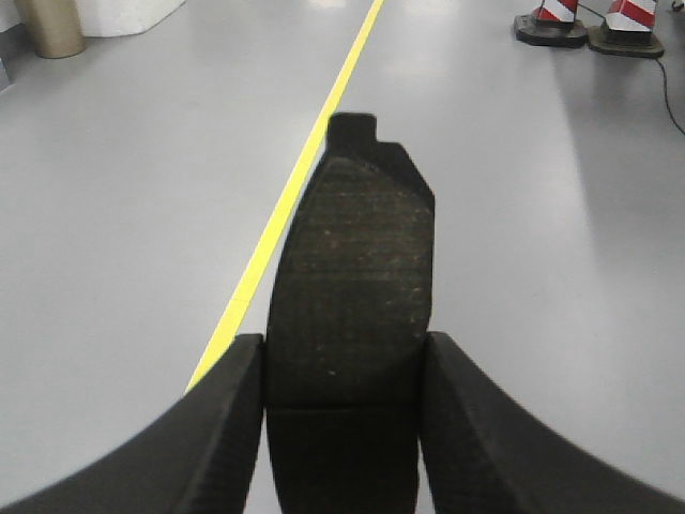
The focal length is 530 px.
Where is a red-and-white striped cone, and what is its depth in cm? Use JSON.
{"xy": [552, 26], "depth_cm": 291.0}
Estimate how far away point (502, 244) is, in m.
1.29
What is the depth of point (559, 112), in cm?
233.3
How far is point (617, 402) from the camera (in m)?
1.00
